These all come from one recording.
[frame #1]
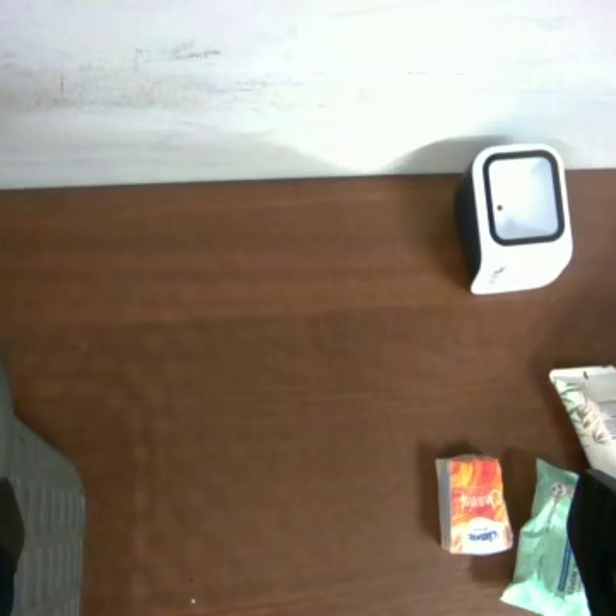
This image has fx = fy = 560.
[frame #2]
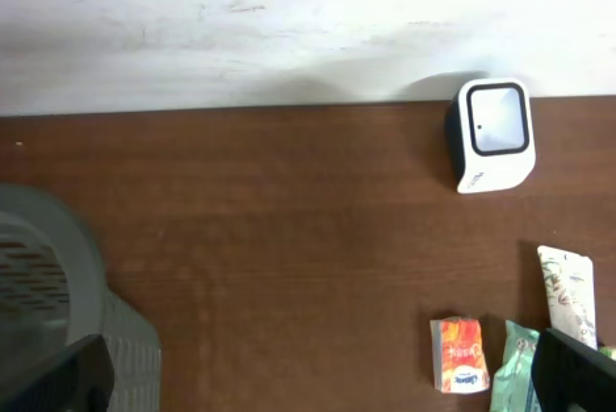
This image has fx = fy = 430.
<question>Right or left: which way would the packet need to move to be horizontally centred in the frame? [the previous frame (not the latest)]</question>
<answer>Left</answer>
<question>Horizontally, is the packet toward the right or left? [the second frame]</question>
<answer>Right</answer>
